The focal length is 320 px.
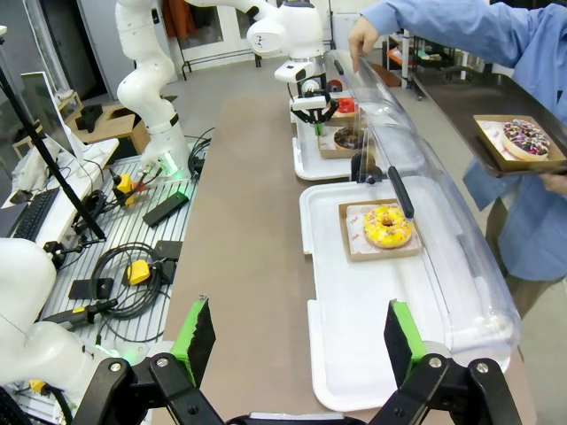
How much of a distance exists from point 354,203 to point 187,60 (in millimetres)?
4109

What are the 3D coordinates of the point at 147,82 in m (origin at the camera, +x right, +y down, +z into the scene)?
(-0.403, -0.404, 0.829)

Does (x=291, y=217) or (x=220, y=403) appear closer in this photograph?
(x=220, y=403)

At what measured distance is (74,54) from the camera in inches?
140.50

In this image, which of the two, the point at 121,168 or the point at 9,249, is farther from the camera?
the point at 121,168

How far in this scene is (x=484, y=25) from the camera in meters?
0.452

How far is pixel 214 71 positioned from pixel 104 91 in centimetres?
190.3

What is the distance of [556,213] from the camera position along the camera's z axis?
1.429 ft

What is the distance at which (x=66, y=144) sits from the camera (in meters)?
0.924

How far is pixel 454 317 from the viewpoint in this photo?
288mm

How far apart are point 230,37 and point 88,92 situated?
235.2cm

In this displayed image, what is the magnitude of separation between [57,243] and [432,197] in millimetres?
1006

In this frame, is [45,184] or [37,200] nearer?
[37,200]

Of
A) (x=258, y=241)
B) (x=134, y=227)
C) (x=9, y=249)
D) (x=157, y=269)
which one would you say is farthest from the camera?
(x=134, y=227)

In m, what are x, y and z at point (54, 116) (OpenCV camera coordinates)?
(-0.770, -0.347, 0.843)

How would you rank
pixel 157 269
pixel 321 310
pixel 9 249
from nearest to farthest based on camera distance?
pixel 9 249 → pixel 321 310 → pixel 157 269

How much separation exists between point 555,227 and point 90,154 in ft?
4.919

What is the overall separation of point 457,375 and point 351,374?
38.0cm

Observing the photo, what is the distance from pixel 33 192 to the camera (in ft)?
3.489

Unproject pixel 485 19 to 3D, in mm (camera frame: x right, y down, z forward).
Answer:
(387, -387, 442)

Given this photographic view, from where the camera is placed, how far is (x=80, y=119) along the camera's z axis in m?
2.491

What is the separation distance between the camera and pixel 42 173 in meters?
1.083

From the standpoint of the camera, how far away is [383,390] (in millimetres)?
394
